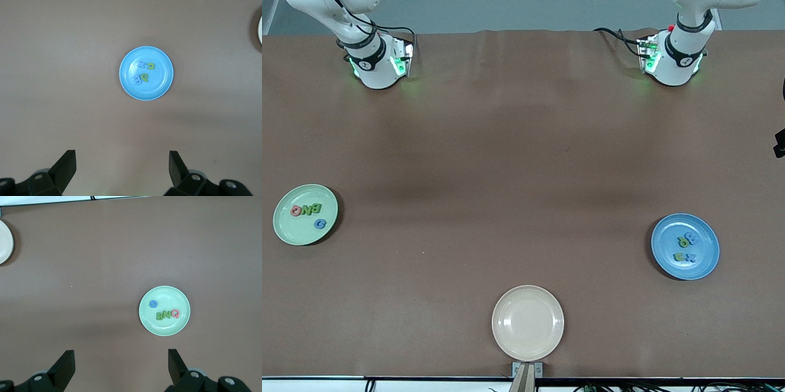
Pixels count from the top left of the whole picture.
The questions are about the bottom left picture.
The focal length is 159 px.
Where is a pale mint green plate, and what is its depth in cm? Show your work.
Position in the image: (164, 327)
Opposite edges: (138, 311), (190, 311)
Apparent span = 190 - 138 = 52 px
True span ≈ 19.7 cm
Depth = focal length × true span / apparent span = 159 × 19.7 / 52 = 60.2 cm
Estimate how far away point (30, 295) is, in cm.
66.3
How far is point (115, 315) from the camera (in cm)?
64.9
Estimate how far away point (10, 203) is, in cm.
63.6
